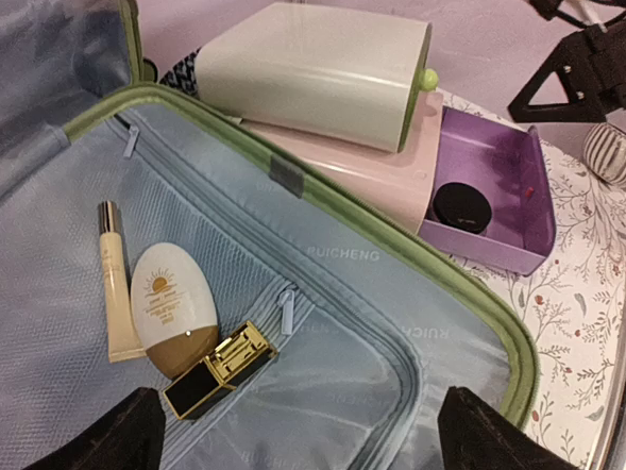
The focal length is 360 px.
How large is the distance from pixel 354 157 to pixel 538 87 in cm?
16.7

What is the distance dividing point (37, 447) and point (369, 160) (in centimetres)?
34.4

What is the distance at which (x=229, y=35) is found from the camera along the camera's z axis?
30.2cm

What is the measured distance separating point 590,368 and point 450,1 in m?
0.55

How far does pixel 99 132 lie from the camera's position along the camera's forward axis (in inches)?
11.49

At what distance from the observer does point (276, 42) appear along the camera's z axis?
0.940 ft

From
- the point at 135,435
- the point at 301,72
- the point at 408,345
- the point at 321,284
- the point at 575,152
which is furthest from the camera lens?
the point at 575,152

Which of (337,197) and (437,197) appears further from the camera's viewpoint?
(437,197)

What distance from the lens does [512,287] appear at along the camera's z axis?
32.5 centimetres

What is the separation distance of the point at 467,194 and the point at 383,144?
0.12 metres

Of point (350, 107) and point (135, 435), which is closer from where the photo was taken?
point (135, 435)

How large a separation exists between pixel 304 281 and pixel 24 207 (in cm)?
25.2

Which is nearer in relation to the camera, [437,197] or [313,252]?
[313,252]

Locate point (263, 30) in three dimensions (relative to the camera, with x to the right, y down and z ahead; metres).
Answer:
(-0.047, -0.196, 0.307)

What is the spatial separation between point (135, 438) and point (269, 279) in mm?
167

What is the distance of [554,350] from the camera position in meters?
0.28

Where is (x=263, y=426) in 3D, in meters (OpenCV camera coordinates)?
(-0.029, 0.116, 0.197)

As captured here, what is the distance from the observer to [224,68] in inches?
11.21

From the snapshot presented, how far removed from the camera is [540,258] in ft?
0.94

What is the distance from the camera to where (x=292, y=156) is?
240mm

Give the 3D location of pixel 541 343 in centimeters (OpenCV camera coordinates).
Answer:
(21.8, 10.4, 28.8)

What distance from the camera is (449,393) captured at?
0.09 metres

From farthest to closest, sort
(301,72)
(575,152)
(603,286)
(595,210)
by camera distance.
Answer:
(575,152) > (595,210) > (603,286) > (301,72)
